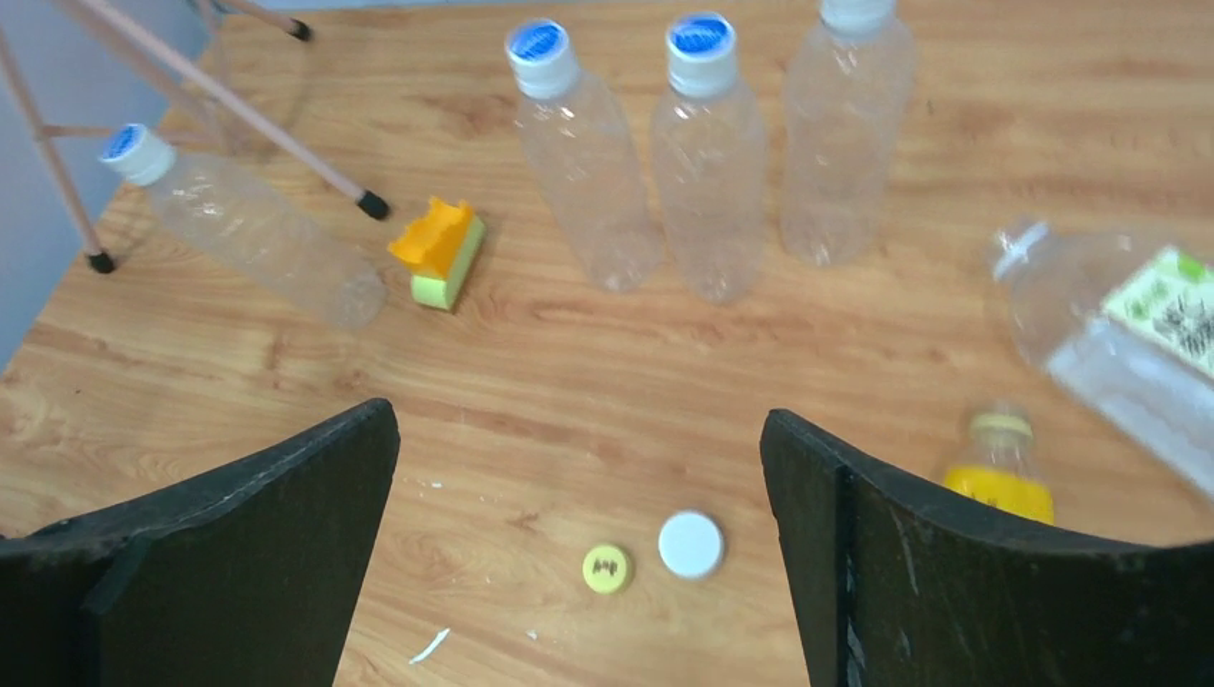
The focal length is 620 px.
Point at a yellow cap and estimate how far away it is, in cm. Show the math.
Location: (604, 566)
Edge pixels: (607, 544), (607, 593)
Apparent span = 593 - 544 = 49 px
True span ~ 2.9 cm
Depth = focal length * true span / apparent span = 620 * 2.9 / 49 = 36.7 cm
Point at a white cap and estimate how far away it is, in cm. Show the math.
Location: (136, 156)
Edge pixels: (123, 176), (154, 135)
Apparent span = sqrt((154 - 123)**2 + (176 - 135)**2) = 51 px
True span ~ 3.0 cm
Depth = focal length * true span / apparent span = 620 * 3.0 / 51 = 36.5 cm
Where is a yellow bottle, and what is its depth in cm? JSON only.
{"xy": [992, 475], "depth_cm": 32.6}
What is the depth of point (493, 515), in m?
0.426
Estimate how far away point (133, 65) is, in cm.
51.5
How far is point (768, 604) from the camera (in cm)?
36.3
